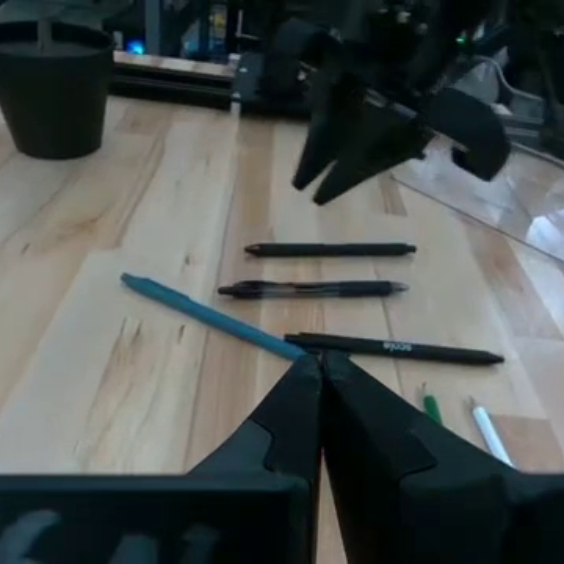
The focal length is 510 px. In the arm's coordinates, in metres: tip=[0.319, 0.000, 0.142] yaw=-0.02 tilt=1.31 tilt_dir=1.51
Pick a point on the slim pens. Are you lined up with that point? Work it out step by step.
Slim pens: pixel (312, 290)
Going straight down, the gripper lands: below the picture
Offset right in the picture ≈ 0.039 m
Offset up in the picture ≈ 0.223 m
Picture right, in the arm's axes = (cos(yaw), sin(yaw)) = (cos(-0.02), sin(-0.02)) = (1.000, -0.020)
Picture up, in the arm's axes = (-sin(yaw), cos(yaw)) = (0.020, 1.000)
Move = offset right × picture right + offset up × picture up = 0.039 × (1.000, -0.020) + 0.223 × (0.020, 1.000) = (0.043, 0.222) m
Target = tip + move = (0.319, 0.000) + (0.043, 0.222) = (0.362, 0.222) m
Length of the move = √(0.043² + 0.222²) = 0.226 m
Lined up (within 0.02 m)? 0.226 ≥ 0.02, so no
